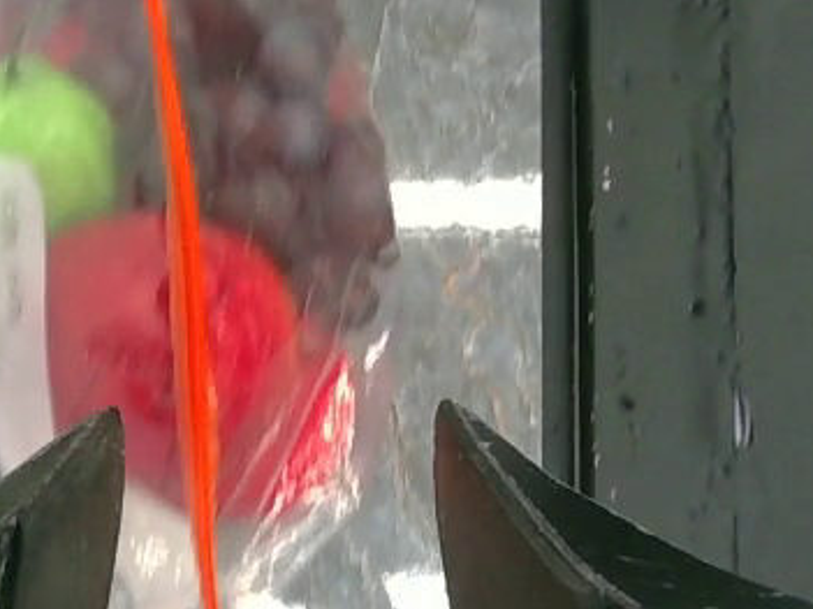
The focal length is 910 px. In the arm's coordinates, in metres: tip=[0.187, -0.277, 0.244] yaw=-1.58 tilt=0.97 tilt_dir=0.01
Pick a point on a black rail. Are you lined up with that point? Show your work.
Black rail: pixel (691, 221)
Going straight down, the gripper lands at: (296, 412)
Error right in the picture ≈ 0.170 m
Error up in the picture ≈ 0.081 m
Picture right, in the arm's axes = (cos(yaw), sin(yaw)) = (cos(-1.58), sin(-1.58)) = (-0.009, -1.000)
Picture up, in the arm's axes = (-sin(yaw), cos(yaw)) = (1.000, -0.009)
Move = error right · picture right + error up · picture up = 0.170 · (-0.009, -1.000) + 0.081 · (1.000, -0.009) = (0.079, -0.171) m
Target = tip + move = (0.187, -0.277) + (0.079, -0.171) = (0.266, -0.448) m
Length of the move = √(0.079² + (-0.171)²) = 0.188 m
Lined up (within 0.02 m)? 0.188 ≥ 0.02, so no
